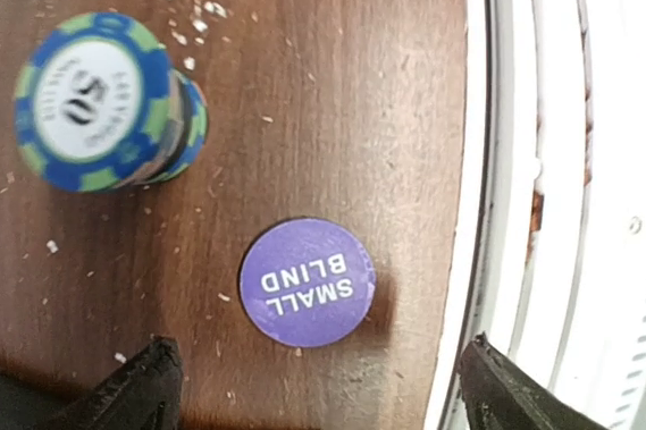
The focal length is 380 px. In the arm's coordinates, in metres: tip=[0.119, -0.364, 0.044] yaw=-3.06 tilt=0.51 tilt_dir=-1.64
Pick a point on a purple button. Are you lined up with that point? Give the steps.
Purple button: at (308, 271)
Going straight down, the gripper lands at: (313, 323)
Error right in the picture ≈ -0.001 m
Error up in the picture ≈ 0.019 m
Picture right, in the arm's axes = (cos(yaw), sin(yaw)) = (cos(-3.06), sin(-3.06)) = (-0.997, -0.082)
Picture up, in the arm's axes = (-sin(yaw), cos(yaw)) = (0.082, -0.997)
Move = error right × picture right + error up × picture up = -0.001 × (-0.997, -0.082) + 0.019 × (0.082, -0.997) = (0.003, -0.019) m
Goal = tip + move = (0.119, -0.364) + (0.003, -0.019) = (0.122, -0.383) m
Length of the move = √(0.003² + (-0.019)²) = 0.019 m
Lined up (within 0.02 m)? 0.019 < 0.02, so yes
